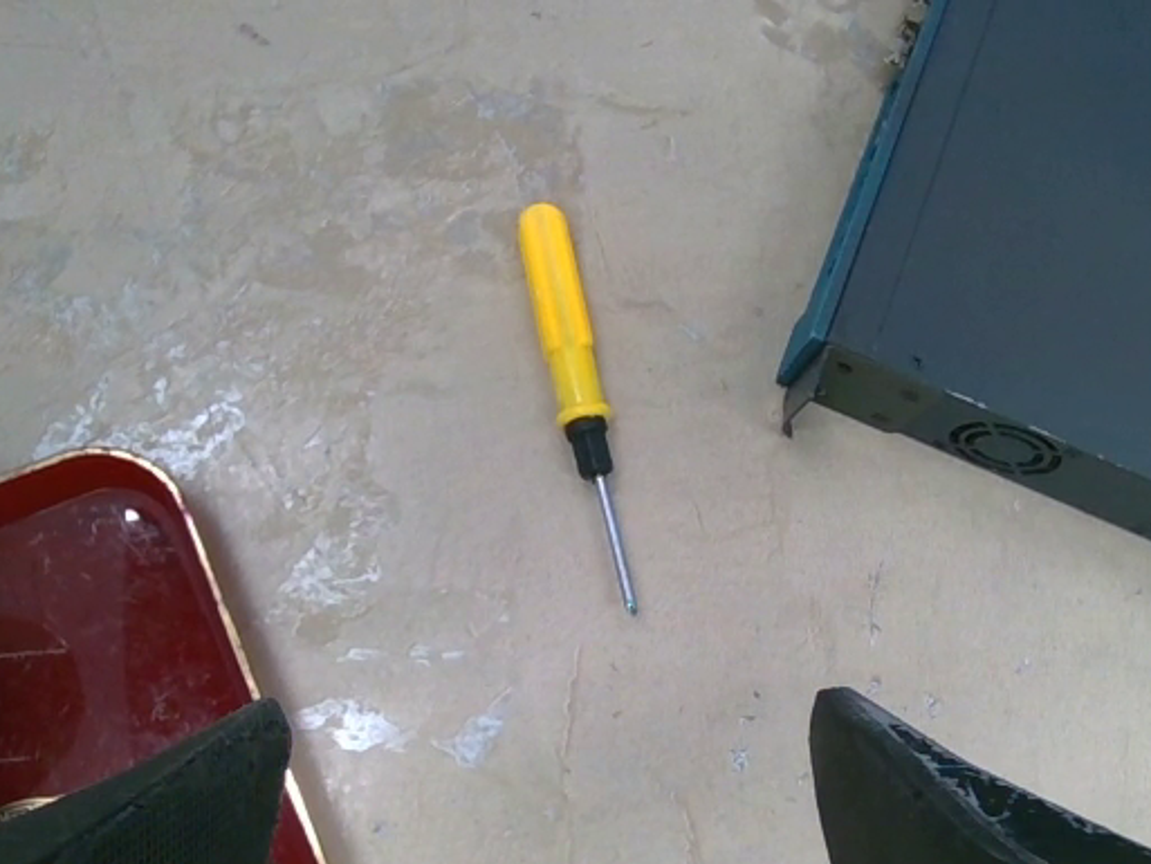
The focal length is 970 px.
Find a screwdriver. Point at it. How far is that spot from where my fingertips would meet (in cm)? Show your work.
Where the fingertips would meet: pixel (555, 711), depth ≈ 14.8 cm
Screwdriver: pixel (548, 259), depth ≈ 33.1 cm
Ahead = object depth - fingertip depth = 33.1 - 14.8 = 18.3 cm
Right of the fingertips ≈ -1.2 cm
Down from the fingertips ≈ -12.4 cm
Distance = √(ahead² + right² + down²) = √(18.3² + (-1.2)² + (-12.4)²) = 22.1 cm
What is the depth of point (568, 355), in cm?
32.5
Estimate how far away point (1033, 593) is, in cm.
34.5
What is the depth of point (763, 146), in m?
0.37
